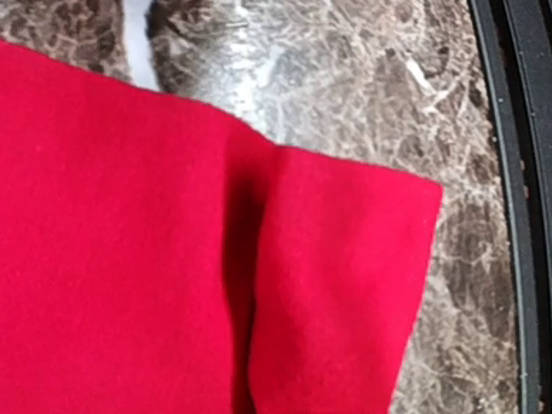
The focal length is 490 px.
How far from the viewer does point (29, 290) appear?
0.081 m

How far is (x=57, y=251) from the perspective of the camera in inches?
3.28

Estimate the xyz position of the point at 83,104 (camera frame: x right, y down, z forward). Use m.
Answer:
(-0.037, -0.019, 0.087)

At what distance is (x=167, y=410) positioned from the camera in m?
0.086

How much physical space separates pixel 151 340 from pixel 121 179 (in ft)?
0.098

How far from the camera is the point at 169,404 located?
8.6 centimetres

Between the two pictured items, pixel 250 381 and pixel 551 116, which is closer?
pixel 250 381

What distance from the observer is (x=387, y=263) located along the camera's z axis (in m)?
0.084

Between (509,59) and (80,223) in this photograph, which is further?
(509,59)

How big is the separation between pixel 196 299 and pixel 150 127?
0.107 feet

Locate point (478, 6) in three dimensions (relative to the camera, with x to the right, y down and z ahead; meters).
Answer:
(0.064, -0.063, 0.137)

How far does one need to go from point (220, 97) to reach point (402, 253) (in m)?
0.050

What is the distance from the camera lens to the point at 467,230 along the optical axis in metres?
0.126

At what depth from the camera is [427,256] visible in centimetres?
8.9

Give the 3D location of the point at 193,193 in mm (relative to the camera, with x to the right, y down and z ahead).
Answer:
(-15, -2, 89)

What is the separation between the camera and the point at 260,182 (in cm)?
9.4

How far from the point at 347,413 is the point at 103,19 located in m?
0.090

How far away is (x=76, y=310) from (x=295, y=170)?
4.7 cm

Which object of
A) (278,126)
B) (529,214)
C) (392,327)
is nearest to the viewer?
(392,327)

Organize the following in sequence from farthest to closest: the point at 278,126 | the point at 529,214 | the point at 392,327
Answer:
the point at 529,214
the point at 278,126
the point at 392,327

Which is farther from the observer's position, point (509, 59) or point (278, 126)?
point (509, 59)

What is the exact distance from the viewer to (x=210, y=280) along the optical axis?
0.089 m

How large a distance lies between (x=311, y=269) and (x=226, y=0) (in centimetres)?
6.5
